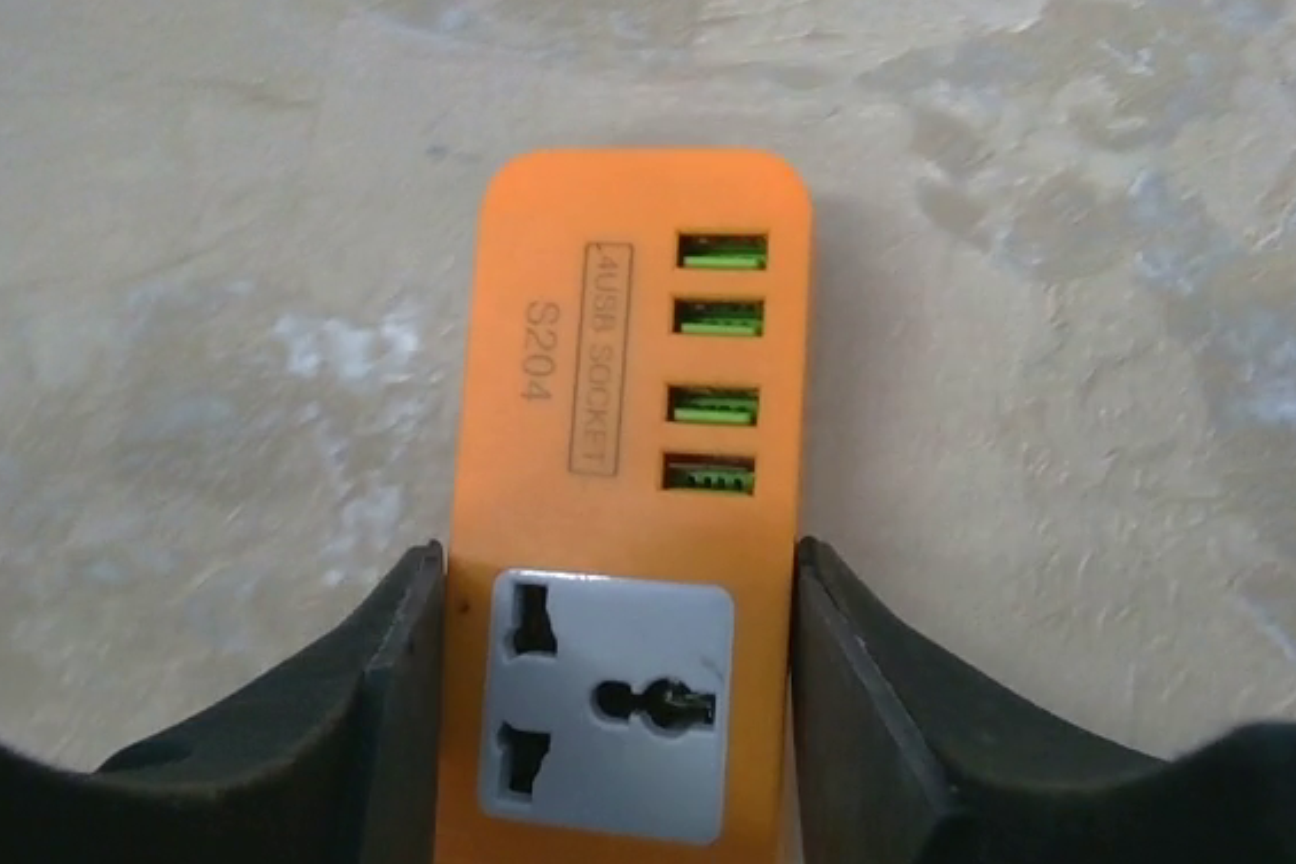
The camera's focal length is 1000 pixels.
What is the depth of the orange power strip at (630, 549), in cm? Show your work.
Physical size ≈ 4.7 cm
Edge pixels: (449, 540), (791, 557)
Size in pixels = √((791 - 449)² + (557 - 540)²) = 342 px
Depth = focal length · physical size / size in pixels = 1000 · 4.7 / 342 = 13.7 cm
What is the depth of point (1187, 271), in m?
0.16
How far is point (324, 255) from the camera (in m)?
0.19
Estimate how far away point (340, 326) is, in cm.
18.6
